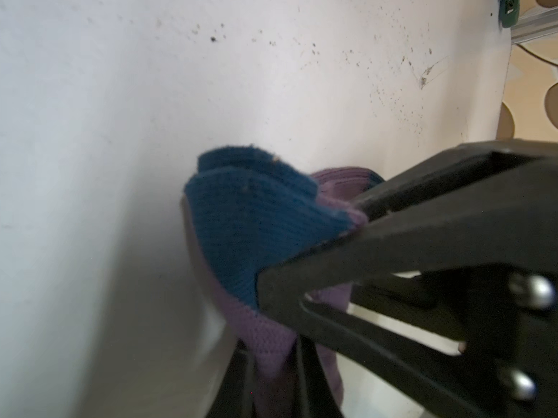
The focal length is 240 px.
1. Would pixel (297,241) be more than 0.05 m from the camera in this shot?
Yes.
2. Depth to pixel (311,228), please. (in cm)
Approximately 6.8 cm.
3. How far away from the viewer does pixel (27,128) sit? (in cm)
Approximately 5.5 cm.
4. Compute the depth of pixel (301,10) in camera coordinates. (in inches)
Approximately 4.3 in.
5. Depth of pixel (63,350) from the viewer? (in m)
Approximately 0.067 m.
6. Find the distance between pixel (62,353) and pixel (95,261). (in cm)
Approximately 2.5 cm.
